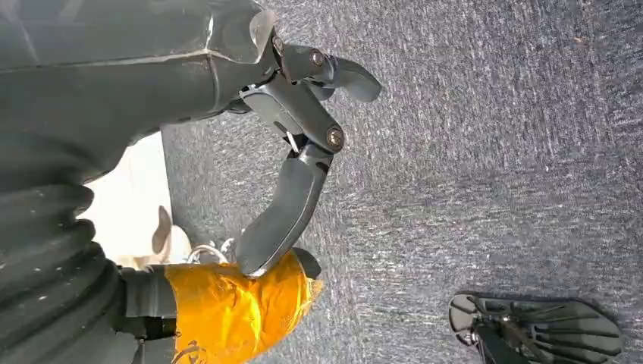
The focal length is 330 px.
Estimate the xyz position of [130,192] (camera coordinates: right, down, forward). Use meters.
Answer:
(-0.693, 0.033, 1.139)

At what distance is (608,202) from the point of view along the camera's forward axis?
441mm

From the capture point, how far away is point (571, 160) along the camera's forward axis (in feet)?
1.51

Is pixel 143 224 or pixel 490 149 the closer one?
pixel 490 149

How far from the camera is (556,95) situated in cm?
46.6

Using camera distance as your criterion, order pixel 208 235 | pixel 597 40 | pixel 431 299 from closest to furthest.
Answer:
pixel 597 40, pixel 431 299, pixel 208 235

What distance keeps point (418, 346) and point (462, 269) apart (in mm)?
191

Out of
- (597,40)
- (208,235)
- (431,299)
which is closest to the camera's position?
(597,40)

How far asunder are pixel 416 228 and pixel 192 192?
0.81m

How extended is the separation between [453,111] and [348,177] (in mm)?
251

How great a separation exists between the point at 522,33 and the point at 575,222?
0.954ft

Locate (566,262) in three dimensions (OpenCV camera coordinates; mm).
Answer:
(354, 117, 475)

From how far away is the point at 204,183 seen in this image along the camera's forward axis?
107.4cm

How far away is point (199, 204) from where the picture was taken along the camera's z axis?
3.610ft

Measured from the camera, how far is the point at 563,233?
0.47 meters

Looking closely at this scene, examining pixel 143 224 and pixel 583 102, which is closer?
pixel 583 102

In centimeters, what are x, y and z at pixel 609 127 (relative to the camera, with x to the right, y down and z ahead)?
(38.1, -7.7, 43.4)

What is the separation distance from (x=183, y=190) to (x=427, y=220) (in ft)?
2.92

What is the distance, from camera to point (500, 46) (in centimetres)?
50.4

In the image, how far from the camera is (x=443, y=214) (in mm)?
581

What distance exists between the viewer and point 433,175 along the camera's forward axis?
58.7 cm

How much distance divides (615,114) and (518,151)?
0.398ft
